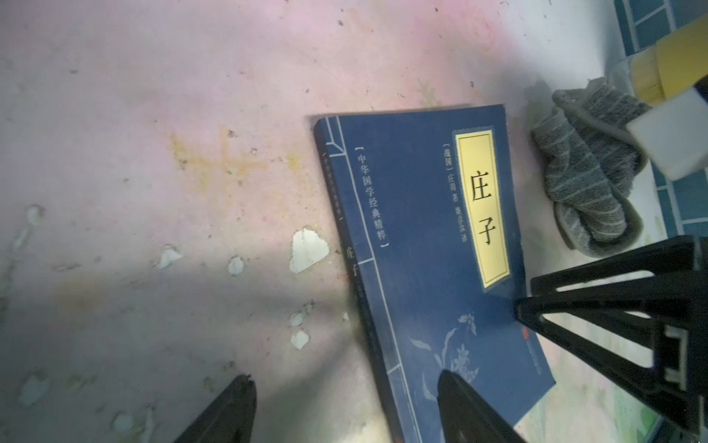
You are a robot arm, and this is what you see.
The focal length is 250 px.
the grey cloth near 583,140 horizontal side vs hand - right
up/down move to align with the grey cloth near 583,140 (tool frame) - up by 5.9cm
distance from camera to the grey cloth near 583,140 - 22.2cm
